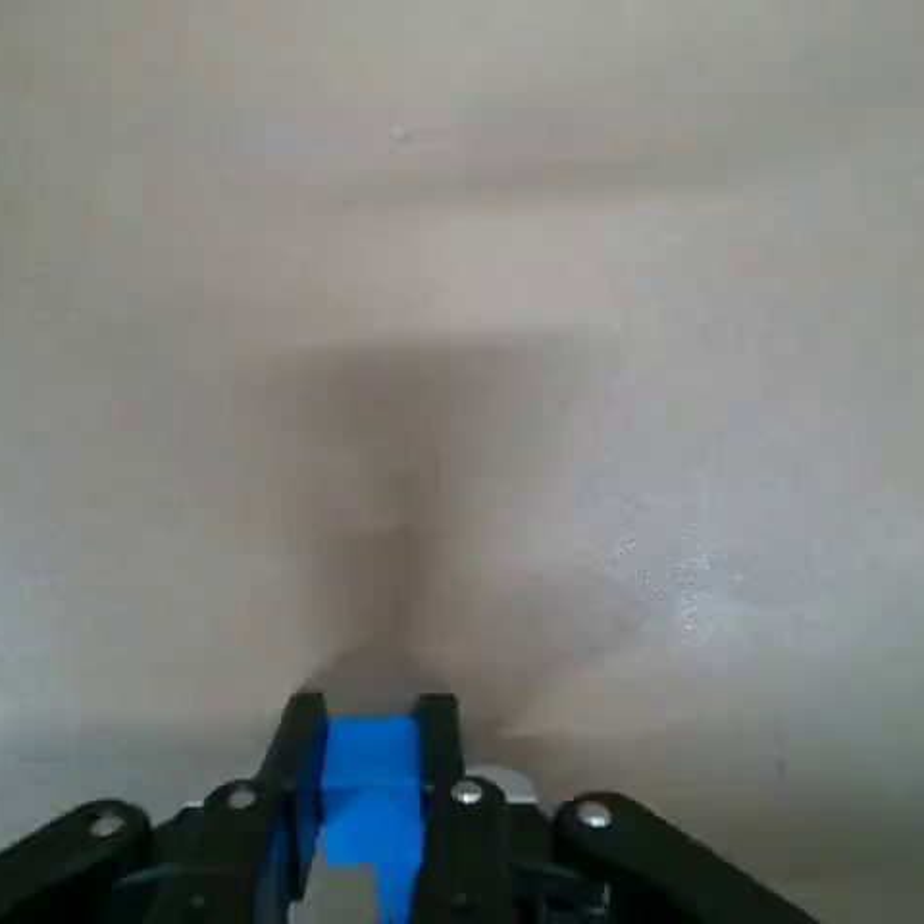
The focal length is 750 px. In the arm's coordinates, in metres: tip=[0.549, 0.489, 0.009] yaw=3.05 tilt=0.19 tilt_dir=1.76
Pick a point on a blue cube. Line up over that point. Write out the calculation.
Blue cube: pixel (368, 803)
Where the gripper would land: (381, 726)
Offset right in the picture ≈ -0.002 m
Offset up in the picture ≈ 0.002 m
Picture right, in the arm's axes = (cos(yaw), sin(yaw)) = (cos(3.05), sin(3.05)) = (-0.996, 0.091)
Picture up, in the arm's axes = (-sin(yaw), cos(yaw)) = (-0.091, -0.996)
Move = offset right × picture right + offset up × picture up = -0.002 × (-0.996, 0.091) + 0.002 × (-0.091, -0.996) = (0.002, -0.002) m
Target = tip + move = (0.549, 0.489) + (0.002, -0.002) = (0.551, 0.487) m
Distance to move = √(0.002² + (-0.002)²) = 0.003 m
Lined up already (within 0.02 m)? 0.003 < 0.02, so yes
